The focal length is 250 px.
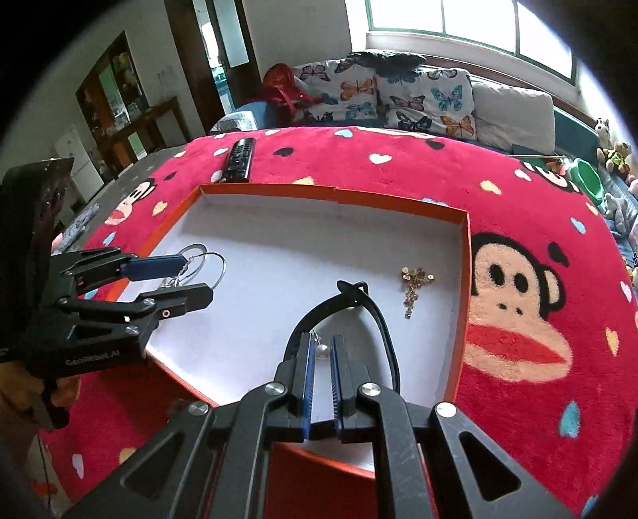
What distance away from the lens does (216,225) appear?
25.2 cm

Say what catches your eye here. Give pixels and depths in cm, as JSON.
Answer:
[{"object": "gold charm", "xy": [413, 288], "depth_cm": 16.6}, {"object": "pearl earring", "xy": [322, 351], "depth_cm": 14.8}, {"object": "blanket", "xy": [518, 224], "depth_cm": 19.4}, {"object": "black wristband", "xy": [383, 319], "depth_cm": 14.5}]

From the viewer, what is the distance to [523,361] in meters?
0.120

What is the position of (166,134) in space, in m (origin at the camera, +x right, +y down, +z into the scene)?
(-1.870, -1.723, 2.189)

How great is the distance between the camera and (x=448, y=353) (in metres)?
0.132

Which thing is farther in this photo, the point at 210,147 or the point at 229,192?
the point at 210,147

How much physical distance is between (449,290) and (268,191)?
0.193 m

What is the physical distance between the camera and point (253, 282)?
19.4cm

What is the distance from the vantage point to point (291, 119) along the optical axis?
1276mm

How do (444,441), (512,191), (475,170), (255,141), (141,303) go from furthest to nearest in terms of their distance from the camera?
(255,141)
(475,170)
(512,191)
(141,303)
(444,441)

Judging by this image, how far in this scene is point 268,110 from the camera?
1.206 meters

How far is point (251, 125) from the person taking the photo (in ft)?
3.696

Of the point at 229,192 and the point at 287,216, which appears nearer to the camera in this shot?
the point at 287,216

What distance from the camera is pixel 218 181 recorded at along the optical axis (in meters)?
0.318

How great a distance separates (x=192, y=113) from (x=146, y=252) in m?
2.661

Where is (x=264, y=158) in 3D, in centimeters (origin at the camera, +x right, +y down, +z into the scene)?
(-8.5, -17.8, 33.6)

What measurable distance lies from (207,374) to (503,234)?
28.3cm

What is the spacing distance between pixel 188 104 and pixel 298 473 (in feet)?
9.539
